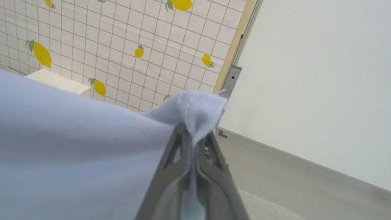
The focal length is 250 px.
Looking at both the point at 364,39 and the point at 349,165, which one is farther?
the point at 349,165

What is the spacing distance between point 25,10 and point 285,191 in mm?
1218

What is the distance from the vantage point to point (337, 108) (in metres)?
0.971

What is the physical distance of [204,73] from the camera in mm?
841

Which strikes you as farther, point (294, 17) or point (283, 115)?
point (283, 115)

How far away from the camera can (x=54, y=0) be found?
833 mm

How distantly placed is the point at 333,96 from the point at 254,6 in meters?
0.452

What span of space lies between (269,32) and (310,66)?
192mm

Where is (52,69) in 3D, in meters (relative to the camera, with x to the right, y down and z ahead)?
(-0.568, -0.160, 0.972)

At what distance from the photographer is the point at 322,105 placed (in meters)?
0.979

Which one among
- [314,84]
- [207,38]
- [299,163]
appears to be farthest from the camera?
[299,163]

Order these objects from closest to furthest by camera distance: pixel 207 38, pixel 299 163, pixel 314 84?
pixel 207 38 → pixel 314 84 → pixel 299 163

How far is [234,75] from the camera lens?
967mm

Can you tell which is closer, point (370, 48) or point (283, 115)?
point (370, 48)

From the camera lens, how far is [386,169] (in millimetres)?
1046

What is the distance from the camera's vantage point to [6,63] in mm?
1015

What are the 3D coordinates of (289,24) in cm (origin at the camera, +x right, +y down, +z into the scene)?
(32.0, -29.3, 87.0)

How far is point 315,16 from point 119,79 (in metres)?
0.710

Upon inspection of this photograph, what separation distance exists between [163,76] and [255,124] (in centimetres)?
45.1

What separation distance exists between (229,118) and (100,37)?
601 millimetres

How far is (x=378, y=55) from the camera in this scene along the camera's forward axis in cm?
86.0

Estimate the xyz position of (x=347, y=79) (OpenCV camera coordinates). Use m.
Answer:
(0.542, -0.111, 0.915)

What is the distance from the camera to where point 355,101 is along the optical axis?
94.6 cm
